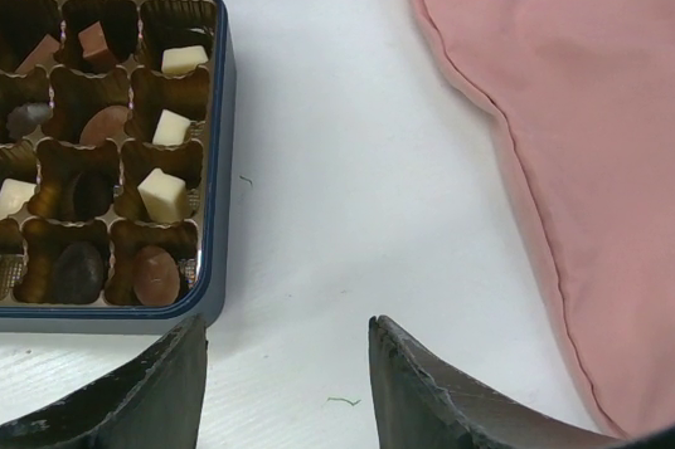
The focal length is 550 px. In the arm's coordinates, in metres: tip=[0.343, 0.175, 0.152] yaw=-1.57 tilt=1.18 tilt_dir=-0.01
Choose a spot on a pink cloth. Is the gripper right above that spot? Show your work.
Pink cloth: pixel (641, 64)
Spot straight below the gripper: (282, 376)
Error right in the picture ≈ 0.199 m
Error up in the picture ≈ 0.166 m
Picture right, in the arm's axes = (cos(yaw), sin(yaw)) = (cos(-1.57), sin(-1.57)) = (0.001, -1.000)
Picture up, in the arm's axes = (-sin(yaw), cos(yaw)) = (1.000, 0.001)
Move = error right × picture right + error up × picture up = 0.199 × (0.001, -1.000) + 0.166 × (1.000, 0.001) = (0.166, -0.199) m
Goal = tip + move = (0.343, 0.175) + (0.166, -0.199) = (0.509, -0.024) m
Distance to move = √(0.166² + (-0.199)²) = 0.259 m
Lined up (within 0.02 m)? 0.259 ≥ 0.02, so no
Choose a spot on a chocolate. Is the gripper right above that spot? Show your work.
Chocolate: pixel (155, 274)
Spot straight below the gripper: (282, 376)
Error right in the picture ≈ -0.065 m
Error up in the picture ≈ 0.049 m
Picture right, in the arm's axes = (cos(yaw), sin(yaw)) = (cos(-1.57), sin(-1.57)) = (0.001, -1.000)
Picture up, in the arm's axes = (-sin(yaw), cos(yaw)) = (1.000, 0.001)
Move = error right × picture right + error up × picture up = -0.065 × (0.001, -1.000) + 0.049 × (1.000, 0.001) = (0.049, 0.065) m
Goal = tip + move = (0.343, 0.175) + (0.049, 0.065) = (0.392, 0.240) m
Distance to move = √(0.049² + 0.065²) = 0.081 m
Lined up (within 0.02 m)? 0.081 ≥ 0.02, so no
